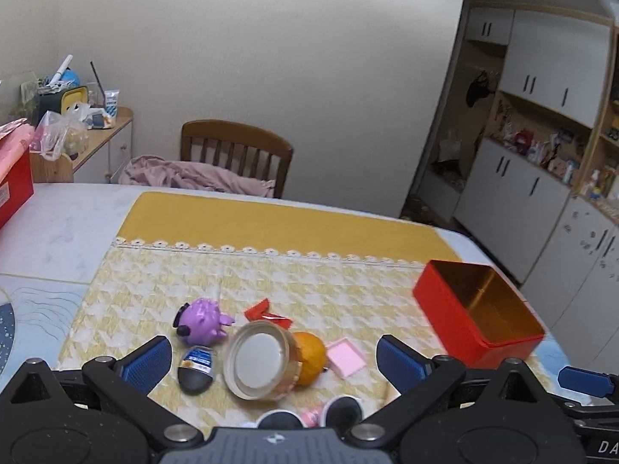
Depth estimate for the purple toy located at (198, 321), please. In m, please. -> It's roughly 0.310 m from the lens.
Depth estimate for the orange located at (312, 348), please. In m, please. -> It's roughly 0.301 m from the lens.
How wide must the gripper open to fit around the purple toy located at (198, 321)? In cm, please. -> Close to 5.1 cm.
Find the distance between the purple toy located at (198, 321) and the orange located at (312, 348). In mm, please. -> approx 116 mm
